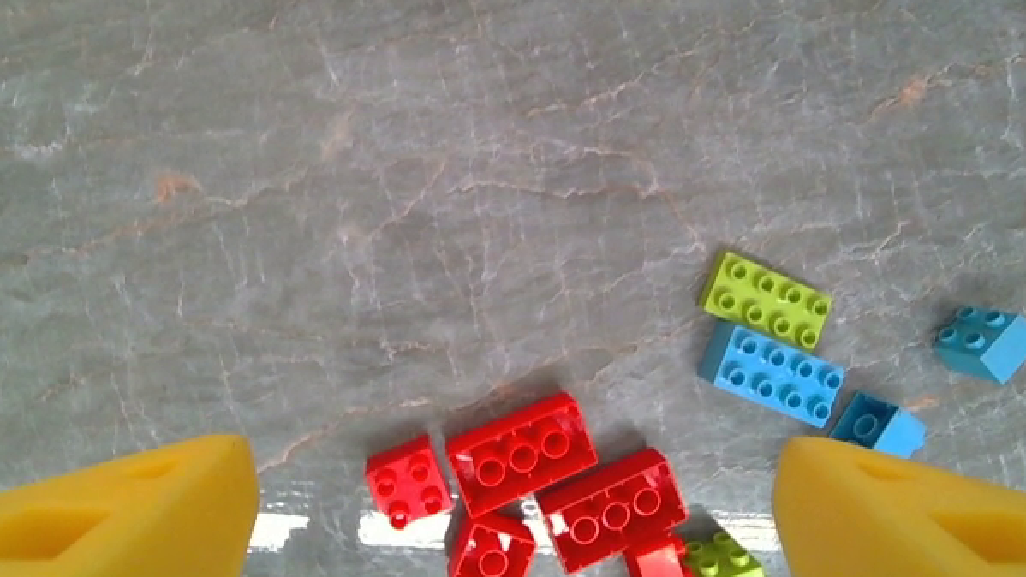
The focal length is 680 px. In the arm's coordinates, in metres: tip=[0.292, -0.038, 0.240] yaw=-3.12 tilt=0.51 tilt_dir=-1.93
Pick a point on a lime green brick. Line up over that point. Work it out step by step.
Lime green brick: at (747, 293)
Where the gripper would land: (422, 300)
Gap right in the image ~ 0.162 m
Gap up in the image ~ 0.000 m
Image right, in the arm's axes = (cos(yaw), sin(yaw)) = (cos(-3.12), sin(-3.12)) = (-1.000, -0.022)
Image up, in the arm's axes = (-sin(yaw), cos(yaw)) = (0.022, -1.000)
Move = gap right * image right + gap up * image up = 0.162 * (-1.000, -0.022) + 0.000 * (0.022, -1.000) = (-0.162, -0.004) m
Goal = tip + move = (0.292, -0.038) + (-0.162, -0.004) = (0.130, -0.042) m
Length of the move = sqrt((-0.162)**2 + (-0.004)**2) = 0.162 m
Already lined up (within 0.02 m)? 0.162 >= 0.02, so no
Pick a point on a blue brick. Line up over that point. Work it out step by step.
Blue brick: at (785, 379)
Where the gripper would land: (422, 300)
Gap right in the image ~ 0.176 m
Gap up in the image ~ -0.043 m
Image right, in the arm's axes = (cos(yaw), sin(yaw)) = (cos(-3.12), sin(-3.12)) = (-1.000, -0.022)
Image up, in the arm's axes = (-sin(yaw), cos(yaw)) = (0.022, -1.000)
Move = gap right * image right + gap up * image up = 0.176 * (-1.000, -0.022) + (-0.043) * (0.022, -1.000) = (-0.177, 0.039) m
Goal = tip + move = (0.292, -0.038) + (-0.177, 0.039) = (0.115, 0.001) m
Length of the move = sqrt((-0.177)**2 + 0.039**2) = 0.181 m
Already lined up (within 0.02 m)? 0.181 >= 0.02, so no
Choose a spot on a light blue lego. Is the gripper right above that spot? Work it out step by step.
Light blue lego: at (877, 425)
Where the gripper would land: (422, 300)
Gap right in the image ~ 0.223 m
Gap up in the image ~ -0.067 m
Image right, in the arm's axes = (cos(yaw), sin(yaw)) = (cos(-3.12), sin(-3.12)) = (-1.000, -0.022)
Image up, in the arm's axes = (-sin(yaw), cos(yaw)) = (0.022, -1.000)
Move = gap right * image right + gap up * image up = 0.223 * (-1.000, -0.022) + (-0.067) * (0.022, -1.000) = (-0.224, 0.062) m
Goal = tip + move = (0.292, -0.038) + (-0.224, 0.062) = (0.068, 0.024) m
Length of the move = sqrt((-0.224)**2 + 0.062**2) = 0.232 m
Lined up (within 0.02 m)? 0.232 >= 0.02, so no
